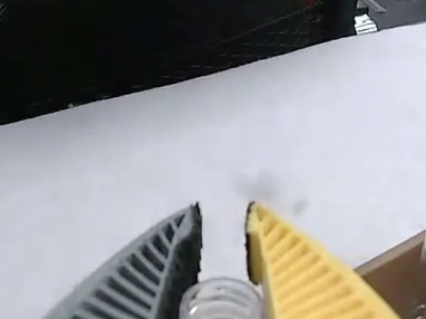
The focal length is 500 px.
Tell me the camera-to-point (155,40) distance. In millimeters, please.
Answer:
I'd estimate 512 millimetres.
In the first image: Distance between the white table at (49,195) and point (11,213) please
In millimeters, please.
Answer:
Approximately 21 millimetres.
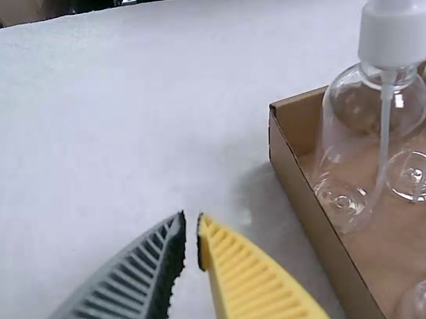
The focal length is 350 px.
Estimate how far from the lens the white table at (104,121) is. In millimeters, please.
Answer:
The camera is 288 millimetres from the white table at (104,121).
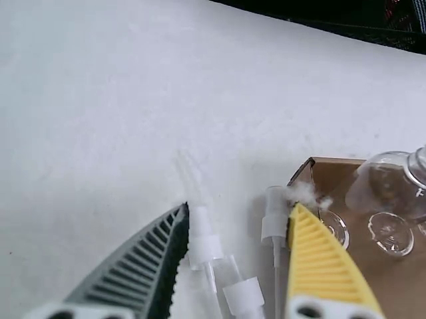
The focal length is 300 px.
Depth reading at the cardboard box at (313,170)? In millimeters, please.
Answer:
About 195 millimetres from the camera.
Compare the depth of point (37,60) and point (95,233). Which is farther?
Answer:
That would be point (37,60).
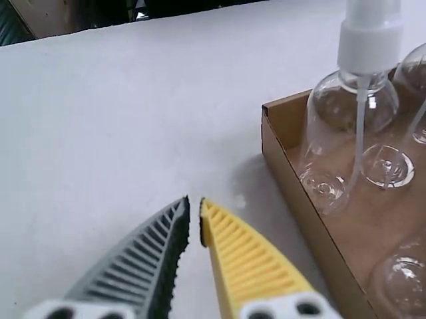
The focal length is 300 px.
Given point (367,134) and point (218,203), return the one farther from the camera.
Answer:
My answer is point (218,203).
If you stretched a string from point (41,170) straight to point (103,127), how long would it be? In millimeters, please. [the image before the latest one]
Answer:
My estimate is 56 millimetres.
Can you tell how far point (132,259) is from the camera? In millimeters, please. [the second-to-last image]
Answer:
I'd say 95 millimetres.
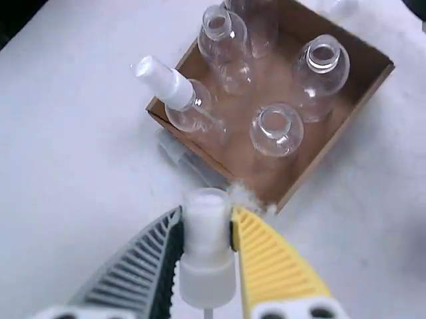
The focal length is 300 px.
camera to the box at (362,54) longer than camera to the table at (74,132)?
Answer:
No.
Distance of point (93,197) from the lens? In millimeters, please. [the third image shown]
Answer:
About 210 millimetres.
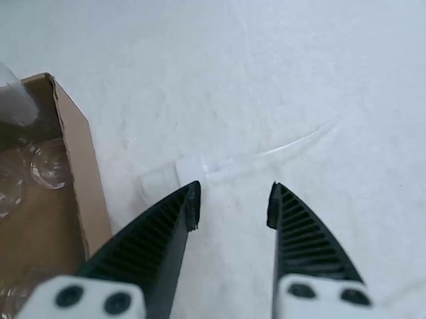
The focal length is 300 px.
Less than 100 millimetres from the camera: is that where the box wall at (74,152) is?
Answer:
No.
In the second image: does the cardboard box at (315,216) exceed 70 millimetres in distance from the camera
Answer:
Yes.
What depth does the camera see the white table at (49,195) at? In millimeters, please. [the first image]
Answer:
292 millimetres, roughly.
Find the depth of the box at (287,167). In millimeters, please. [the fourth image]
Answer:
185 millimetres, roughly.
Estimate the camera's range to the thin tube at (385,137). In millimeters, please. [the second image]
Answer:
147 millimetres from the camera.
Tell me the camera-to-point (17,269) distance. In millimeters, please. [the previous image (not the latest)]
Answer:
Maybe 336 millimetres.
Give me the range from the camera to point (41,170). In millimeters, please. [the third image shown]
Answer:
I'd say 214 millimetres.
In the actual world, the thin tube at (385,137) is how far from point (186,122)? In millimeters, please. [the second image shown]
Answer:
Close to 161 millimetres.
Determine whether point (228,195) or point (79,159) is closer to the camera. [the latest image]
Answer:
The nearer one is point (79,159).
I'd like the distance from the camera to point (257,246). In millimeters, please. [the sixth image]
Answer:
Estimated at 182 millimetres.
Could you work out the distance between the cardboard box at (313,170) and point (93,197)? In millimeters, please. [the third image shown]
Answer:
150 millimetres
